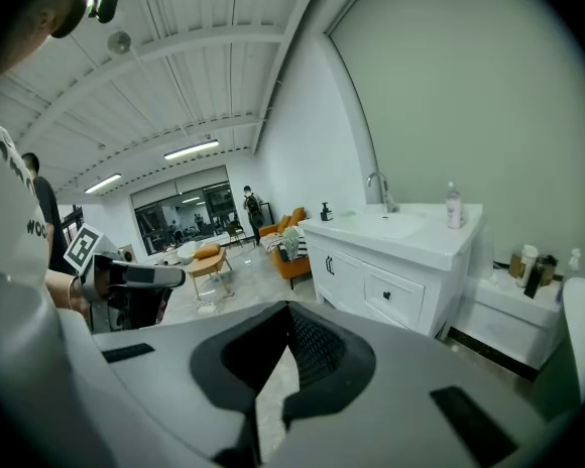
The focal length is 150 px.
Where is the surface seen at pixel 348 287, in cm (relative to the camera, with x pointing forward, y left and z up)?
(83.3, -32.4, -31.5)

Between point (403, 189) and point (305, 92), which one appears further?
point (305, 92)

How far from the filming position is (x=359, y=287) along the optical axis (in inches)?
28.57

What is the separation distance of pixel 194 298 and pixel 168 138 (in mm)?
3045

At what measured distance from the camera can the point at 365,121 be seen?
1014 mm

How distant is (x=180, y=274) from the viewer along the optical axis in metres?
0.18

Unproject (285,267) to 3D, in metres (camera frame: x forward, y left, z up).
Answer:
(1.617, 0.070, -0.365)

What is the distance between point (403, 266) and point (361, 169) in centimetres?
89.3

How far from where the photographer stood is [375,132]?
98.1cm

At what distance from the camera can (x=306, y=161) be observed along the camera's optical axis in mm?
1811

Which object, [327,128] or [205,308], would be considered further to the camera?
[205,308]

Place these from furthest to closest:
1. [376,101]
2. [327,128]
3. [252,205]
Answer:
[252,205] > [327,128] > [376,101]

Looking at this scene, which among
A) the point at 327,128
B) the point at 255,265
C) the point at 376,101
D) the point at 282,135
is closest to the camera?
the point at 376,101

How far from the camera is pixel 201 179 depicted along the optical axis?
13.481ft

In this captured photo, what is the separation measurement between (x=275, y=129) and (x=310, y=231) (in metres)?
2.35

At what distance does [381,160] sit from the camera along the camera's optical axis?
1037 millimetres

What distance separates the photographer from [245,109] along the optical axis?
2.42m

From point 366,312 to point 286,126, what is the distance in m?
2.45

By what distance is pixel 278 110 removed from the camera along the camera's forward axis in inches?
81.00

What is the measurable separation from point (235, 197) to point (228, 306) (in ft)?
11.72

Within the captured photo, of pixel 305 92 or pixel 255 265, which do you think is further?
pixel 255 265

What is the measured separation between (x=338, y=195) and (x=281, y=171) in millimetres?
1678

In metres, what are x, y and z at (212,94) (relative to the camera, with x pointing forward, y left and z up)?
(1.689, 1.278, 2.201)
